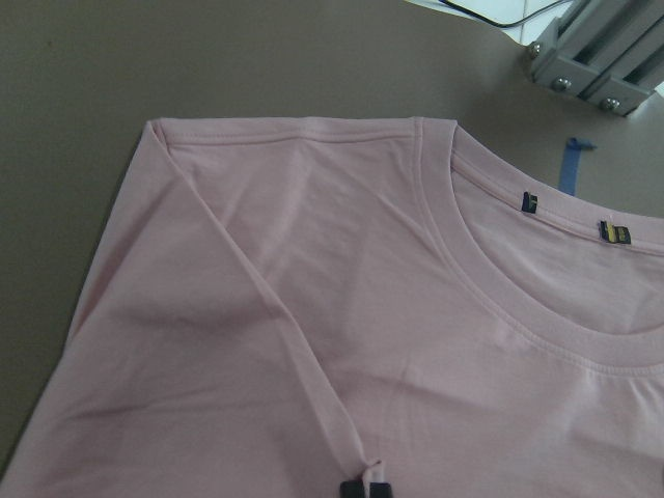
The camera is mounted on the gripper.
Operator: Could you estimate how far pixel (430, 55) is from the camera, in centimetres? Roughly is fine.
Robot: 28cm.
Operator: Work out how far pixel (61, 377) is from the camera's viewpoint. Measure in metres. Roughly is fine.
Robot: 0.18m.
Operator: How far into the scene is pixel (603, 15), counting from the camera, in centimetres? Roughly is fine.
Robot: 25cm.
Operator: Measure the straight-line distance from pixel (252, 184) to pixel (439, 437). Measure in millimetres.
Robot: 141mm.
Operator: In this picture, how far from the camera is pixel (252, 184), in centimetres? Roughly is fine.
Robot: 23cm.
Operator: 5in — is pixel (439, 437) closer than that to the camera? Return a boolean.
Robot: False
